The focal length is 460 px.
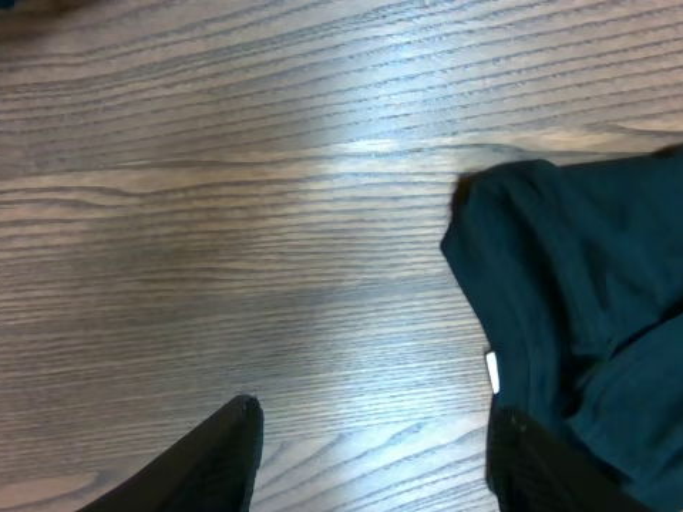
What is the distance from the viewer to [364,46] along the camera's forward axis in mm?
220

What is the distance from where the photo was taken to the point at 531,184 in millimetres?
237

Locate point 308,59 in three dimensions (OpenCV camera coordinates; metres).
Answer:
(-0.015, -0.093, 0.220)

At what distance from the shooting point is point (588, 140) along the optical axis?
0.236 m

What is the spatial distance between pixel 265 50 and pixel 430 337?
17.1 centimetres

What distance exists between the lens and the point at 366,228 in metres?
0.241

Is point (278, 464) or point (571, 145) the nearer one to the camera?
point (571, 145)

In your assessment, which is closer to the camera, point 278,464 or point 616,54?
point 616,54

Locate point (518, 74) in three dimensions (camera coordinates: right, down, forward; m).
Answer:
(0.090, -0.092, 0.226)

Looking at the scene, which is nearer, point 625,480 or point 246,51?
point 246,51

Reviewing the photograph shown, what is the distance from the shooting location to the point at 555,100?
230 mm

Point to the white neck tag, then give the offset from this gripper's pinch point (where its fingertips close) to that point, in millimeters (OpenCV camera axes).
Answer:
[494,371], offset (84, 35, 172)

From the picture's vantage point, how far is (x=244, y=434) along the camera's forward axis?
0.283ft

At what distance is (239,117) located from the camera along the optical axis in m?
0.225

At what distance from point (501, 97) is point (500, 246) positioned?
77 millimetres

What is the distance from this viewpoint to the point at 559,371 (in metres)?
0.259

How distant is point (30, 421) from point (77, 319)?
0.065 m

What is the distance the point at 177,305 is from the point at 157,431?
7.6 centimetres
